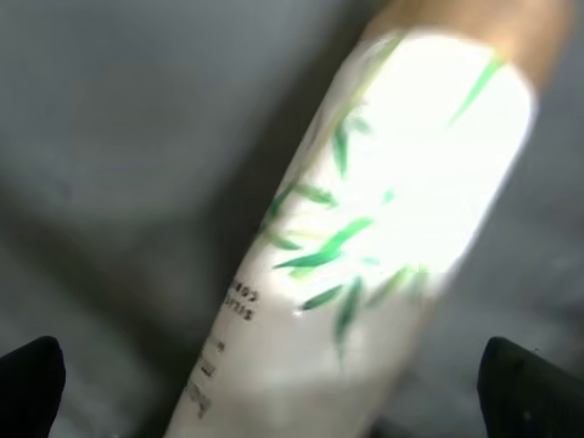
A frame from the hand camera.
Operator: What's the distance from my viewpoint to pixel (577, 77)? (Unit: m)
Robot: 0.141 m.
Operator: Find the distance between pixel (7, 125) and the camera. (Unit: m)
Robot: 0.114 m.
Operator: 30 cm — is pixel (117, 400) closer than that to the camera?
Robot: Yes.
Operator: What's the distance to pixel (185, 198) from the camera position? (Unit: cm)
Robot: 12.4 cm.
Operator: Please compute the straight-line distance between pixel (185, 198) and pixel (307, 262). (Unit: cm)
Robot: 5.7 cm.
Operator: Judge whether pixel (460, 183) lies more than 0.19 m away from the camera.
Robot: No.
